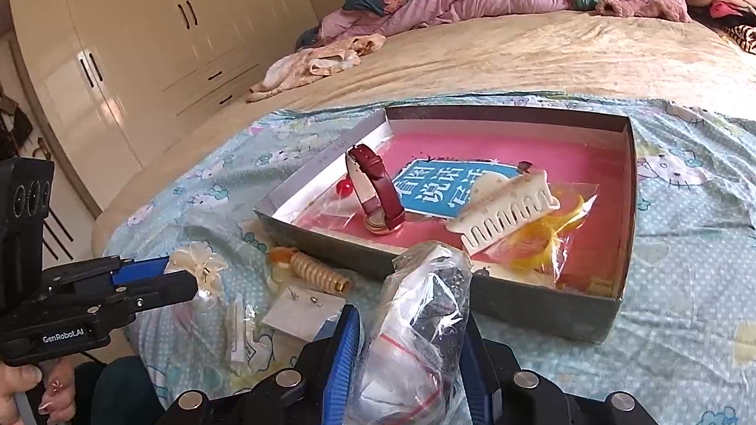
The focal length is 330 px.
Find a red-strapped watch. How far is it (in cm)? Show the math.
Position in the image: (375, 184)
Edge pixels: (360, 144), (390, 232)
Apparent size = √((390 - 360)² + (232 - 144)²) = 93 px
Physical size ≈ 7.1 cm
Depth = focal length × physical size / apparent size = 330 × 7.1 / 93 = 25.2 cm
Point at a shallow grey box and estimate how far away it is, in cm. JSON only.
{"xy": [576, 316], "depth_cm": 14.9}
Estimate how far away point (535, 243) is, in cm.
20.1
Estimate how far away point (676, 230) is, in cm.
18.7
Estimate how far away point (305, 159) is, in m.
0.415
